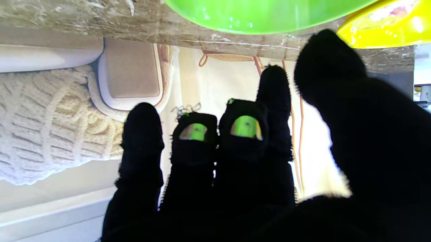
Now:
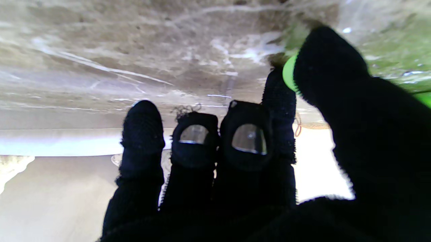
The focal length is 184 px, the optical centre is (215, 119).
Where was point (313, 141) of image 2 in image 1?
[226, 75]
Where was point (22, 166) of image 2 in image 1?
out of view
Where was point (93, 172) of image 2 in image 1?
out of view
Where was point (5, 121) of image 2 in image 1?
out of view
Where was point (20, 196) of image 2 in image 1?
out of view
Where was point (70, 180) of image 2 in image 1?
out of view
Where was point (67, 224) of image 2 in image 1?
out of view
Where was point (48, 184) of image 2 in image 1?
out of view
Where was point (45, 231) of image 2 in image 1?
out of view
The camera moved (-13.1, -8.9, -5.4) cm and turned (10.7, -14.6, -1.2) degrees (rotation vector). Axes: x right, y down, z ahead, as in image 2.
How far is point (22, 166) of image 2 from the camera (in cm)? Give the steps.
Match in image 1: out of view, so can't triangulate
Depth by eye ~ 31.1 cm
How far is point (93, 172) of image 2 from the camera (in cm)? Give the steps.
Match in image 1: out of view, so can't triangulate
Depth by eye ~ 34.2 cm
